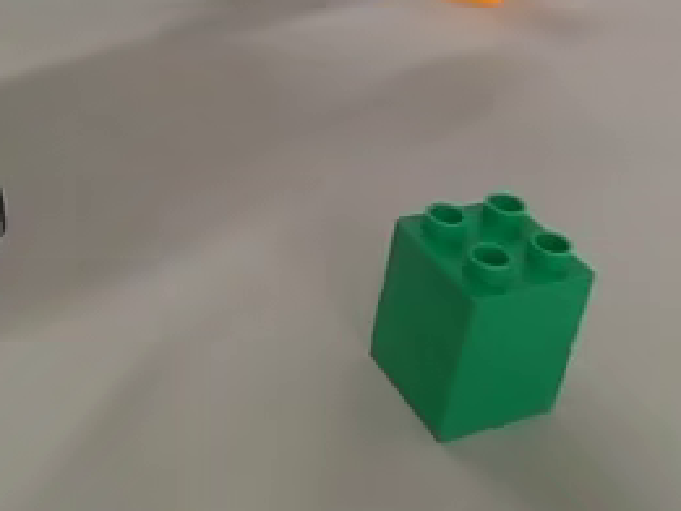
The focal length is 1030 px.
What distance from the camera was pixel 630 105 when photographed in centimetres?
38.1

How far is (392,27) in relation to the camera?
0.413m

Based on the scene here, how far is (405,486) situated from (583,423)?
0.048 metres

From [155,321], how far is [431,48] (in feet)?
0.661

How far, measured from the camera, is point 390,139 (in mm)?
332

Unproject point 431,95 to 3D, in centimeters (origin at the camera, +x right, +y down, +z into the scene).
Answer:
(3.2, -5.7, 36.4)

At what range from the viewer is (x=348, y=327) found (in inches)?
9.85

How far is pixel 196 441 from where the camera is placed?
0.213 meters

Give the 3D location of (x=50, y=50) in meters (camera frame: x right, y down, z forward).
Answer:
(-0.101, -0.072, 0.352)

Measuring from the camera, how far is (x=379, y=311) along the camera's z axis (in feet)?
0.773

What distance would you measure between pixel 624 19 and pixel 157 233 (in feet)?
0.911

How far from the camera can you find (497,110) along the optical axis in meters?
0.360

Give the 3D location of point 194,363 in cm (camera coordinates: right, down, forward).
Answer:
(-3.2, 2.3, 23.2)

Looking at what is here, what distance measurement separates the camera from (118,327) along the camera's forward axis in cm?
23.8

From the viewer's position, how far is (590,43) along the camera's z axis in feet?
1.406
